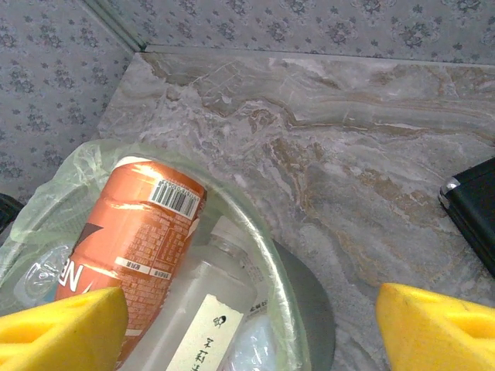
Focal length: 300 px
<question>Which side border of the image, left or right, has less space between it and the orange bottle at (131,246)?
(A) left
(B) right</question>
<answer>A</answer>
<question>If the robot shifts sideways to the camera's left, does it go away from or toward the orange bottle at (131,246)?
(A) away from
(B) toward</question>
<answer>B</answer>
